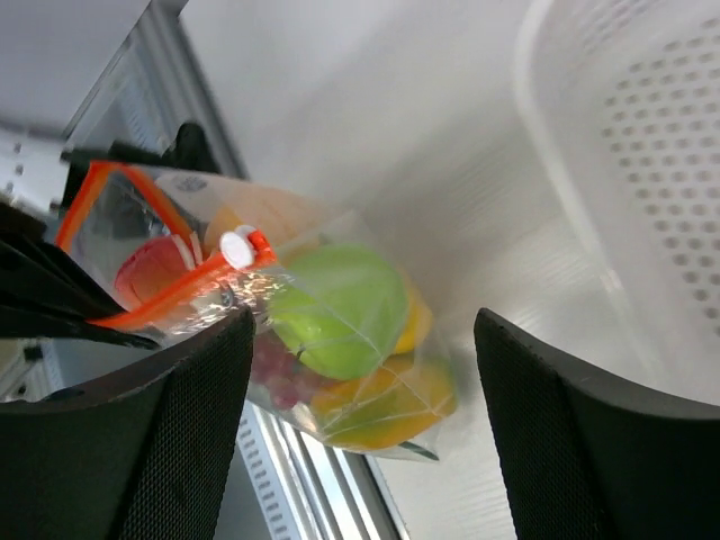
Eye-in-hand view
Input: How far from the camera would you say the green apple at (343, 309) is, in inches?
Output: Looks like 9.5 inches.
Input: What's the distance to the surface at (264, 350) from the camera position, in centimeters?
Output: The camera is 24.8 centimeters from the surface at (264, 350).
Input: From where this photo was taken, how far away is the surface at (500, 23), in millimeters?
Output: It's about 337 millimeters away.
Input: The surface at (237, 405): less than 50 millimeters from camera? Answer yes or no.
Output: no
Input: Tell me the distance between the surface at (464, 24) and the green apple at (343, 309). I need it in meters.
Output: I get 0.264 meters.
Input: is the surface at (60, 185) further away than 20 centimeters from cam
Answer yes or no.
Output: yes
